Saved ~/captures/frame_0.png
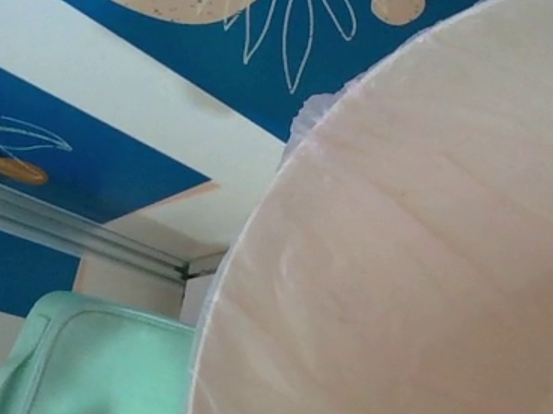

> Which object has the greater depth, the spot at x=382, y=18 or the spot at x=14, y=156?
the spot at x=14, y=156
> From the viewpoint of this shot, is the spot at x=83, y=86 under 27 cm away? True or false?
false
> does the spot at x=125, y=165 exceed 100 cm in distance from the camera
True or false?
false
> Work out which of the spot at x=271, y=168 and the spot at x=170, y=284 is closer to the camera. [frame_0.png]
the spot at x=271, y=168
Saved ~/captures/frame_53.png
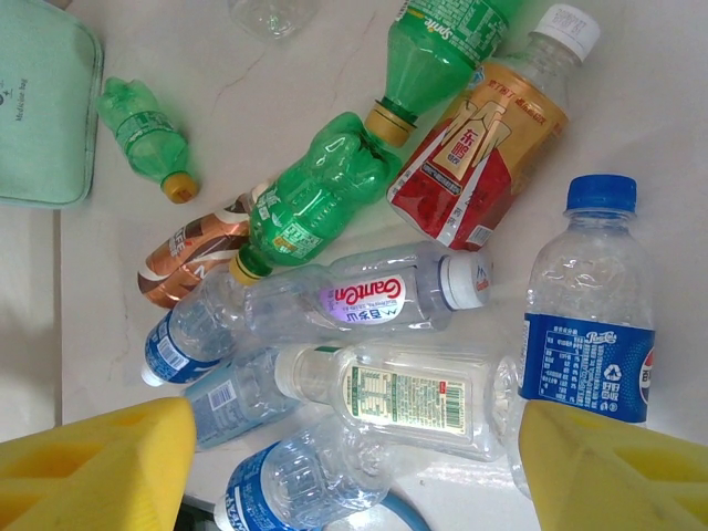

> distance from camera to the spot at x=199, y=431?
34.7 cm
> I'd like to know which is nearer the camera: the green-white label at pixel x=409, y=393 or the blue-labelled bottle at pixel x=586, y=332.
the blue-labelled bottle
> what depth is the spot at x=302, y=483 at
27.6 cm
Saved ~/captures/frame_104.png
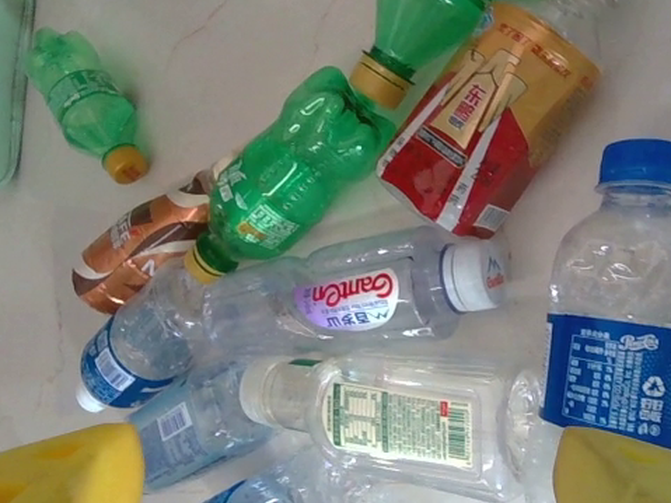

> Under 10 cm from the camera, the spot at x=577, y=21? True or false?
false
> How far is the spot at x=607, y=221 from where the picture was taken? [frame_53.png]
20.3 cm
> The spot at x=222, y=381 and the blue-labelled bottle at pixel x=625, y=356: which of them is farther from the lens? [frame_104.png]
the spot at x=222, y=381
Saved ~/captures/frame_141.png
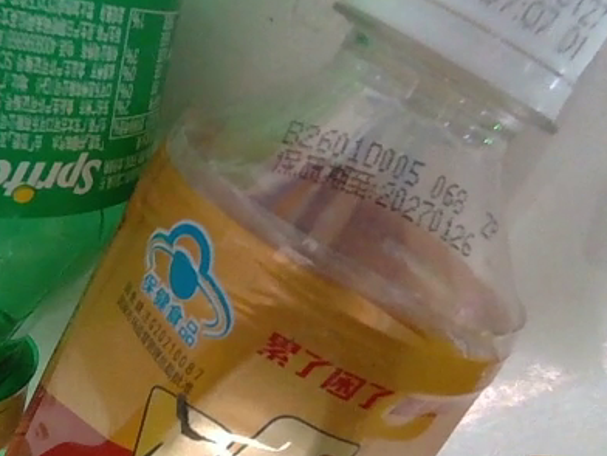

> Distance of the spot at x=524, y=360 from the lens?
12.0 cm
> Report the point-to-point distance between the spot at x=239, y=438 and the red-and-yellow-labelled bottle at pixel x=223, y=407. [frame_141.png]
0.5 cm
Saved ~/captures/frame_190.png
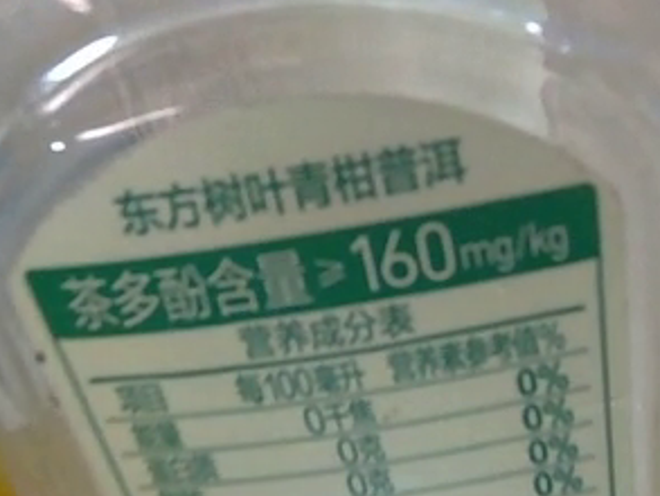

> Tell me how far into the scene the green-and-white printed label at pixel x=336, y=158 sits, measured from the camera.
5.5 cm
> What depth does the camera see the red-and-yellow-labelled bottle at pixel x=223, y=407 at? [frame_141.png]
7.0 cm
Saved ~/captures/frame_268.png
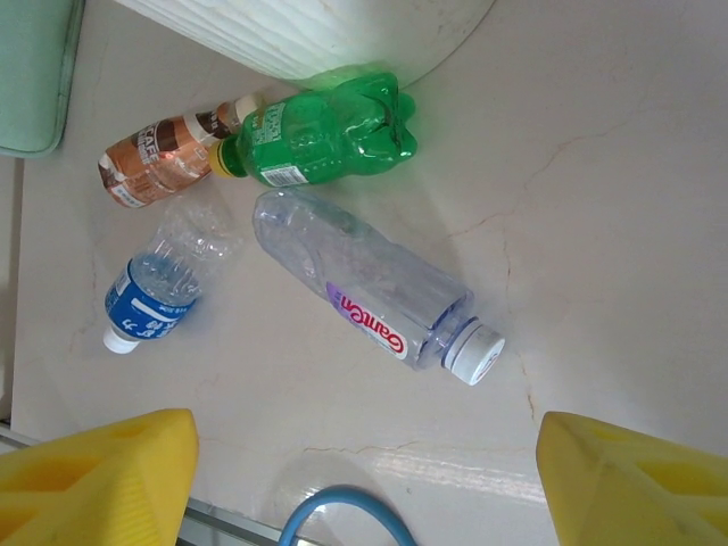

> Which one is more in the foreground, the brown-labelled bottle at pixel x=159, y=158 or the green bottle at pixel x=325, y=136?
the green bottle
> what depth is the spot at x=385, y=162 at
26.6 cm
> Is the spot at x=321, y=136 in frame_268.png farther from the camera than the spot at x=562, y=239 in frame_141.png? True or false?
true
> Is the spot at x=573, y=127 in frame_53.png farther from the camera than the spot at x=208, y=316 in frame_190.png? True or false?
true
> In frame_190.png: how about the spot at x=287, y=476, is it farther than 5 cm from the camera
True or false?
true
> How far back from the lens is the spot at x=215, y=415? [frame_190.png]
5.9 cm
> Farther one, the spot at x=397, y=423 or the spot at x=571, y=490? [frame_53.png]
the spot at x=397, y=423
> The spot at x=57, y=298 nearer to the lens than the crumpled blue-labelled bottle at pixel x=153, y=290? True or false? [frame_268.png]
false
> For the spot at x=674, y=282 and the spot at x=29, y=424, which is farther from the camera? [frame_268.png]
the spot at x=29, y=424
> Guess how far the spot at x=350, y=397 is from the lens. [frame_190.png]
5.9 cm
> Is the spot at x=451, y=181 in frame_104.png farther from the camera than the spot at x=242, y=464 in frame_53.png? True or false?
false
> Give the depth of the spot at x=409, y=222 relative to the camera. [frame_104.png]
30.8 cm
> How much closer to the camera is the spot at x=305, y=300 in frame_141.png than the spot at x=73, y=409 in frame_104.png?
45.4 cm
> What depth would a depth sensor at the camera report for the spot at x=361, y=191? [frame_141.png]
7.1 cm
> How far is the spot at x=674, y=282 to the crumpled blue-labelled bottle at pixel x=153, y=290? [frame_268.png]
34.8 cm
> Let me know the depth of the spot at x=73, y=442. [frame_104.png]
8.3 cm
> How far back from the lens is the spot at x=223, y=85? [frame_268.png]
40.3 cm
